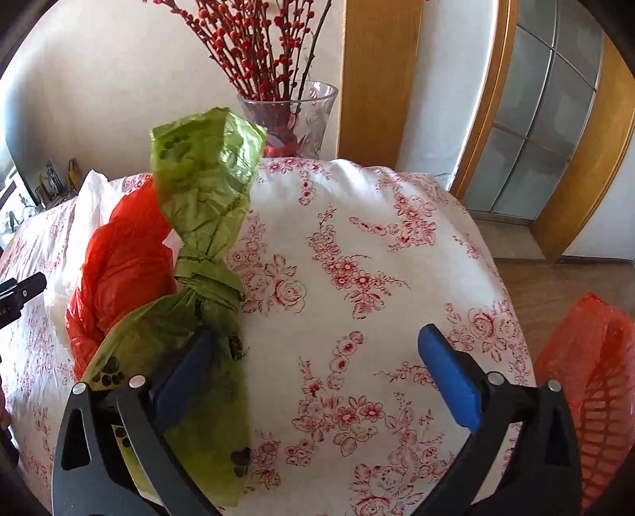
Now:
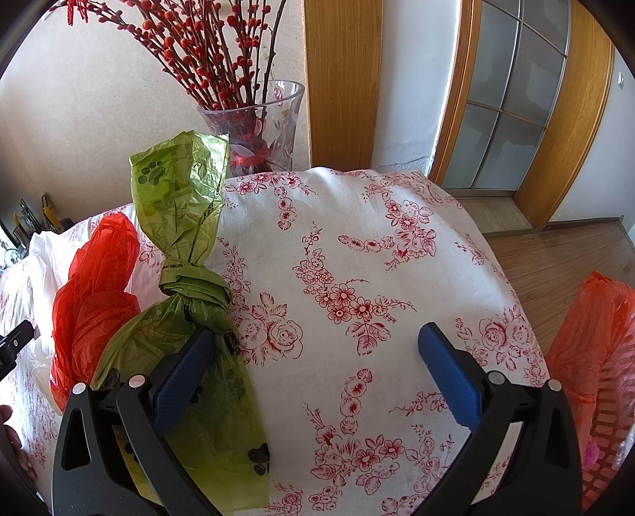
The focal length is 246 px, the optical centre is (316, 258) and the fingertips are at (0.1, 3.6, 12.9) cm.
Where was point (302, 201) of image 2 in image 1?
[322, 184]
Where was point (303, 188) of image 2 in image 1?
[325, 174]
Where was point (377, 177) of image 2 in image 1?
[390, 173]
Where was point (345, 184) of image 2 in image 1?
[362, 175]
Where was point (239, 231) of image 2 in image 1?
[264, 202]
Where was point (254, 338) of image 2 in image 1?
[263, 291]
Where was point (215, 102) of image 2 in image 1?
[255, 93]
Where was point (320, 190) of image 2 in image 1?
[339, 177]
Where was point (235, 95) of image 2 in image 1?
[273, 90]
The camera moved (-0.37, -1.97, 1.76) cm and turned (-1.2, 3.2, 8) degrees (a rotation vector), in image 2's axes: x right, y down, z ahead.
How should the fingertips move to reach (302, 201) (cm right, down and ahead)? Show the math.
Match in image 1: (322, 184)
Lens distortion: too large to triangulate
Depth ≈ 15.2 cm
Right of the camera = (x − centre x) × depth / focal length = (302 − 316) × 15.2 / 246 = -0.9 cm
Down from the camera = (y − centre y) × depth / focal length = (201 − 258) × 15.2 / 246 = -3.5 cm
From the fingertips = (right, down, depth) − fingertips = (-0.9, -3.5, 15.2) − (0.1, 3.6, 12.9) = (-1.0, -7.1, 2.3) cm
Between the fingers? no
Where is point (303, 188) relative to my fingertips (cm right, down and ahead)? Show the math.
Match in image 1: (325, 174)
Lens distortion: too large to triangulate
Depth ≈ 15.5 cm
Right of the camera = (x − centre x) × depth / focal length = (303 − 316) × 15.5 / 246 = -0.8 cm
Down from the camera = (y − centre y) × depth / focal length = (188 − 258) × 15.5 / 246 = -4.4 cm
From the fingertips = (right, down, depth) − fingertips = (-0.8, -4.4, 15.5) − (0.1, 3.6, 12.9) = (-0.9, -8.0, 2.6) cm
Between the fingers? no
